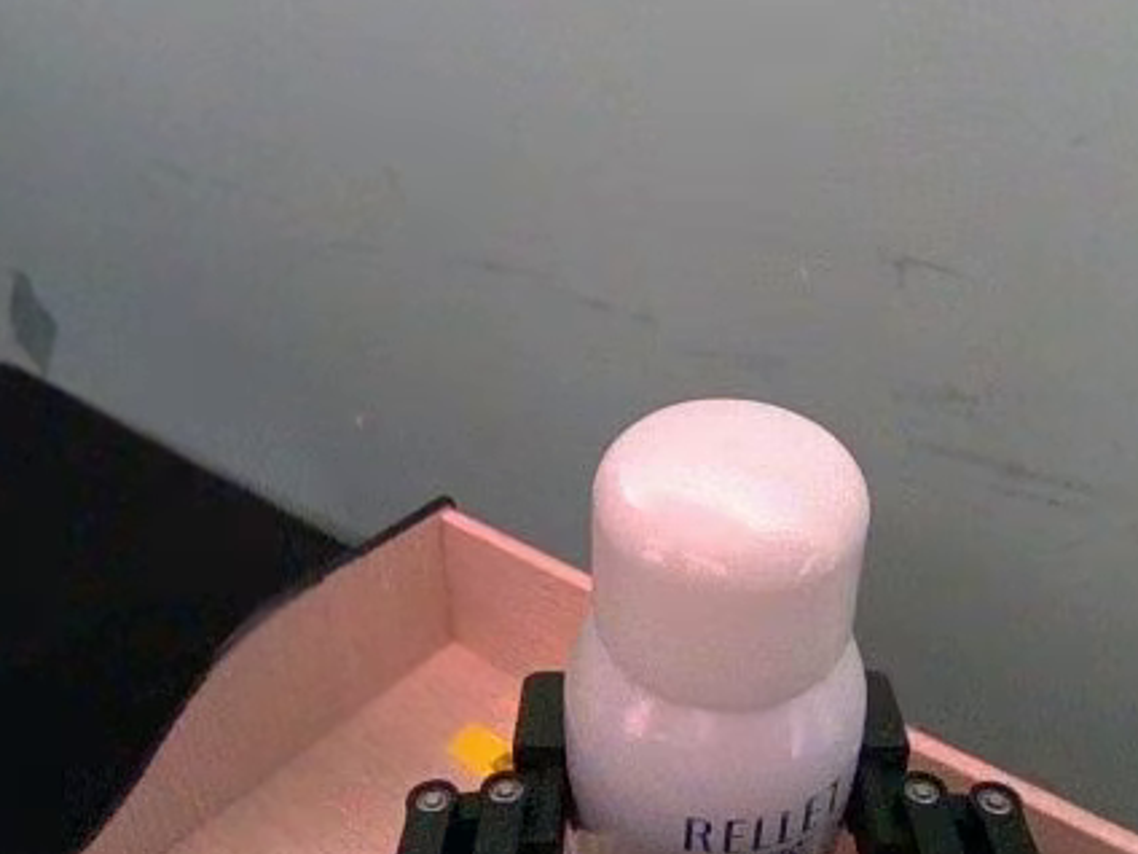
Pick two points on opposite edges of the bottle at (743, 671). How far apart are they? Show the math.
Physical size ≈ 3.9 cm
Endpoints: (567, 669), (863, 674)
Size in the image = √((863 - 567)² + (674 - 669)²) = 296 px
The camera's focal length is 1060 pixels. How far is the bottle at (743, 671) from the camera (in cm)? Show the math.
Depth = focal length × physical size / size in the image = 1060 × 3.9 / 296 = 14.0 cm
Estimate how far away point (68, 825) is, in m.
0.41
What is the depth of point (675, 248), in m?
0.37
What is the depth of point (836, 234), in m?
0.33
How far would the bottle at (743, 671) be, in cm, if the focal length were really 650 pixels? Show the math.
Depth = focal length × physical size / size in the image = 650 × 3.9 / 296 = 8.6 cm
